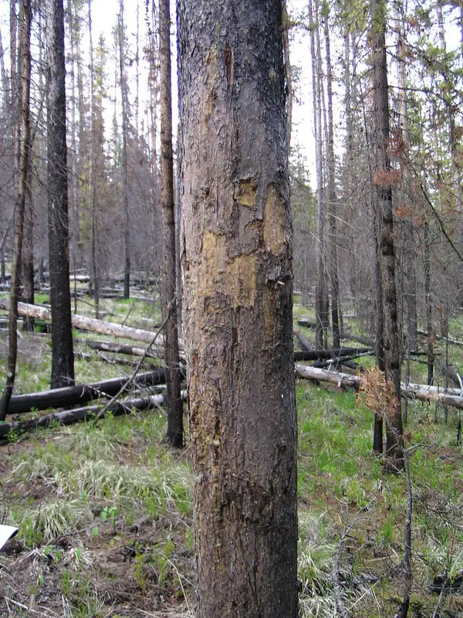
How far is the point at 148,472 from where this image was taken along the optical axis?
5457 millimetres

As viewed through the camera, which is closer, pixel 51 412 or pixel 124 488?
pixel 124 488

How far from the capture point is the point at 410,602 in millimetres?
3092

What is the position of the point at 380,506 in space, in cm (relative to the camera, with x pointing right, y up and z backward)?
(185, -244, -550)

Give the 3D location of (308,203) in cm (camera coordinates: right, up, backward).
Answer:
(243, 333, -1407)

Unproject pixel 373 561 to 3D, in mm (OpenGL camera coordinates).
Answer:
(1283, -2277, -4008)

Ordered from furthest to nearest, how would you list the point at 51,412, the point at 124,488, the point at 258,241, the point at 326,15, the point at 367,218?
the point at 367,218
the point at 51,412
the point at 326,15
the point at 124,488
the point at 258,241

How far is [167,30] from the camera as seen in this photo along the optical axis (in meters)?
6.14

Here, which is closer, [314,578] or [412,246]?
[314,578]

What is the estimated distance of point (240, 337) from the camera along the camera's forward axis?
63.2 inches

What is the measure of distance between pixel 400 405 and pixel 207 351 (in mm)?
5878

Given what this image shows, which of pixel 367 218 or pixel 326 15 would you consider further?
pixel 367 218

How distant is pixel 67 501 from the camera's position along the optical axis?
4582 mm

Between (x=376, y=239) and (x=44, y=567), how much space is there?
6.81 meters

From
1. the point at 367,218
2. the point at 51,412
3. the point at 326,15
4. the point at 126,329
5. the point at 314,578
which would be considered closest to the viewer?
the point at 314,578

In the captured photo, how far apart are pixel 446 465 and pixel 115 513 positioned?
5.12m

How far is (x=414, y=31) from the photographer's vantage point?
252 inches

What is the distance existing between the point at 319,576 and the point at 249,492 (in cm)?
250

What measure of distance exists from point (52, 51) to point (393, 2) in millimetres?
5653

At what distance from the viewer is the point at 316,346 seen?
13.6m

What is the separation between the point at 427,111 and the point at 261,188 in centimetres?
672

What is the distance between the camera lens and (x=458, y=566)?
376 centimetres

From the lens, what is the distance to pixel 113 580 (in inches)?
137
